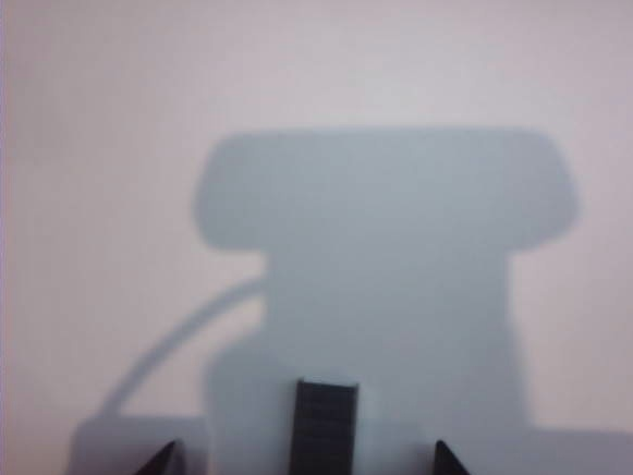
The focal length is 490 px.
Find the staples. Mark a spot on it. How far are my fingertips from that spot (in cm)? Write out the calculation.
Where the fingertips would meet: at (307, 452), depth ≈ 9.6 cm
Staples: at (321, 447), depth ≈ 9.8 cm
Ahead = object depth - fingertip depth = 9.8 - 9.6 = 0.2 cm
Right of the fingertips ≈ 0.3 cm
Down from the fingertips ≈ 0.0 cm
Distance = √(ahead² + right² + down²) = √(0.2² + 0.3² + 0.0²) = 0.4 cm
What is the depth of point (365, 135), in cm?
10.8
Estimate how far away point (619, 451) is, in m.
0.099
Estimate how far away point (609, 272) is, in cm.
10.1
